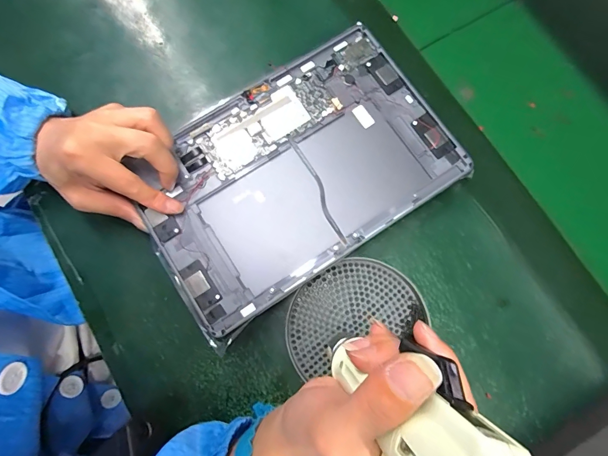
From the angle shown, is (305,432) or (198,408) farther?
(198,408)

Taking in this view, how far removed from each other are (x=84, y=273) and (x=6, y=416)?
4.55 inches

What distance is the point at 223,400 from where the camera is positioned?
285 millimetres

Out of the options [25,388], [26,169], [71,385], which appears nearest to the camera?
[25,388]

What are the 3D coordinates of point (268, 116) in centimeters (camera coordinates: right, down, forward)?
(-3.1, -9.7, 30.2)

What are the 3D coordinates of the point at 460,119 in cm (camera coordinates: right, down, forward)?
(15.1, -10.5, 33.3)

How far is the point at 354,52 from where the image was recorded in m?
0.316

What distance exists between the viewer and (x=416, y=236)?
0.309 metres

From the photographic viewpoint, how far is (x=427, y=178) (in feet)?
0.962

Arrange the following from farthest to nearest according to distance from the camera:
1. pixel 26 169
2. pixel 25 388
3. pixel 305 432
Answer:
1. pixel 26 169
2. pixel 25 388
3. pixel 305 432

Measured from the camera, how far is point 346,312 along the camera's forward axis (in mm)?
290

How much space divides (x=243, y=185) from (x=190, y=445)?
0.627 ft

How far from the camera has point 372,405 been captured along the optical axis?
132mm

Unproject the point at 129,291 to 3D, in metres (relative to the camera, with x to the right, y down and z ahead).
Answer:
(-0.152, 0.056, 0.302)

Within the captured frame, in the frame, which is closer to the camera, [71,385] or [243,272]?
[243,272]

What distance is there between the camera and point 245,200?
292 mm

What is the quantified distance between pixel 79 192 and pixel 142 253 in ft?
0.229

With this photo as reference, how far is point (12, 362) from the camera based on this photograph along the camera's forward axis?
0.231m

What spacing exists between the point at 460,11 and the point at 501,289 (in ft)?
0.952

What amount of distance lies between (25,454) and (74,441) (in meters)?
0.089

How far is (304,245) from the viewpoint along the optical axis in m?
0.284

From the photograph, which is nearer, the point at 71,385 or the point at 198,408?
the point at 198,408

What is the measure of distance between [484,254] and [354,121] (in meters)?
0.165
